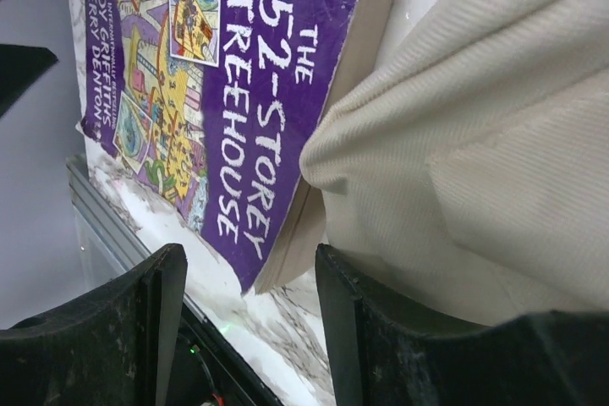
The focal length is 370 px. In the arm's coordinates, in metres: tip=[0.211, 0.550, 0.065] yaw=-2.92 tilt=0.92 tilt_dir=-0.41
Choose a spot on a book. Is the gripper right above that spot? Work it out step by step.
Book: pixel (219, 74)
Going straight down, the gripper lands at: (271, 242)
Offset right in the picture: about -0.037 m
Offset up in the picture: about 0.067 m
Picture right, in the arm's axes = (cos(yaw), sin(yaw)) = (cos(-2.92), sin(-2.92)) = (-0.976, -0.220)
Picture up, in the arm's axes = (-sin(yaw), cos(yaw)) = (0.220, -0.976)
Move = offset right * picture right + offset up * picture up = -0.037 * (-0.976, -0.220) + 0.067 * (0.220, -0.976) = (0.051, -0.057) m
New position = tip + move = (0.211, 0.550) + (0.051, -0.057) = (0.262, 0.493) m
Distance to move = sqrt(0.051^2 + (-0.057)^2) = 0.076 m
Lined up (within 0.02 m)? 0.076 >= 0.02, so no
